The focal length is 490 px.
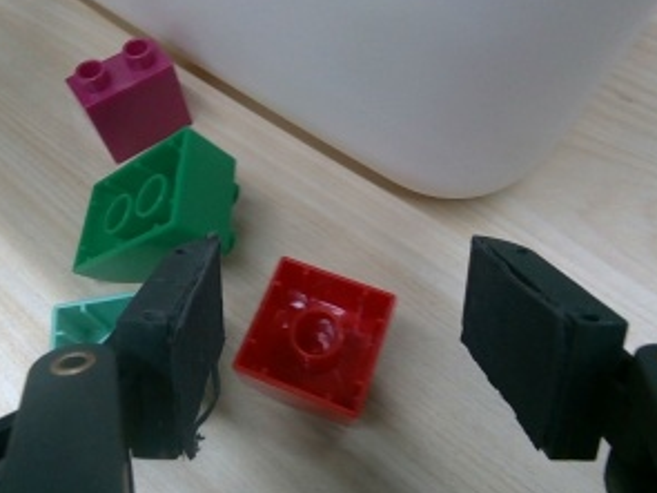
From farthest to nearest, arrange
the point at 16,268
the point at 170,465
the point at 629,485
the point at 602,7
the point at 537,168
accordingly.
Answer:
1. the point at 537,168
2. the point at 16,268
3. the point at 170,465
4. the point at 602,7
5. the point at 629,485

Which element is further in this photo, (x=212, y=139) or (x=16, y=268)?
(x=212, y=139)

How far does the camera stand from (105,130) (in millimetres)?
154

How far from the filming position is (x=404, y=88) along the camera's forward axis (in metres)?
0.120

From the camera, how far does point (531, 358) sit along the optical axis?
0.080 m

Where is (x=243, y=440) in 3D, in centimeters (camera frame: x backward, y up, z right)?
(-12.8, -5.1, -2.3)

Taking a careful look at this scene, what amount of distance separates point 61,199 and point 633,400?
0.546 ft

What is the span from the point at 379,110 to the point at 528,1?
1.91 inches

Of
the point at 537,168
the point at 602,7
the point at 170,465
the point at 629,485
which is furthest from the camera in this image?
the point at 537,168

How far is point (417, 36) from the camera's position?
0.106 meters

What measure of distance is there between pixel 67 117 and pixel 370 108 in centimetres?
12.0

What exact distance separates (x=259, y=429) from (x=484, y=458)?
59mm

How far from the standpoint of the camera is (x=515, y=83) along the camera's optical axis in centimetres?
10.8

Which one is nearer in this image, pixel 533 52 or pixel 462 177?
pixel 533 52

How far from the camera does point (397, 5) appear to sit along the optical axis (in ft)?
0.336

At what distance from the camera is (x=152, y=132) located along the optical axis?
16.8 centimetres

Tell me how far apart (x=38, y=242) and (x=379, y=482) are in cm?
12.7

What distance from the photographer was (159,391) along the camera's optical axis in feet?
0.215

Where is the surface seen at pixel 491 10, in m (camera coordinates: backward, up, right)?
(-0.093, 0.045, 0.031)

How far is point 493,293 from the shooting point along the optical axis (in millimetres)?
91

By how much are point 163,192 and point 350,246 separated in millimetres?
60

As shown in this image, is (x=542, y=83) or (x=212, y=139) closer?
(x=542, y=83)

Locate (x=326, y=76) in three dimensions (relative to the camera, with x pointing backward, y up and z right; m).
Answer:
(-0.135, 0.047, -0.001)
